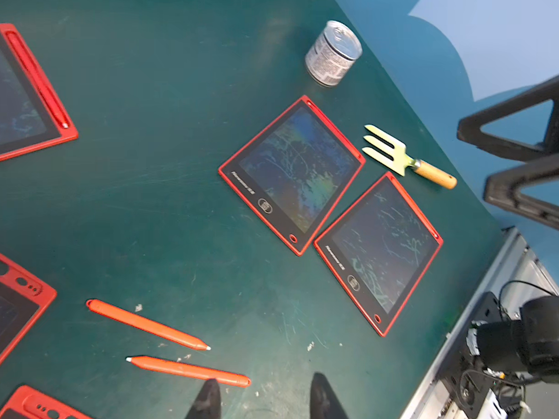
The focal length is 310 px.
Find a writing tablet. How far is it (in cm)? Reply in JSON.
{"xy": [380, 244], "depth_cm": 44.6}
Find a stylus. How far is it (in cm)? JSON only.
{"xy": [104, 309], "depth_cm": 26.9}
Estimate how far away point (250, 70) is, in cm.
46.3
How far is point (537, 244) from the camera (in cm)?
61.9
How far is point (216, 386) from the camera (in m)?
0.108
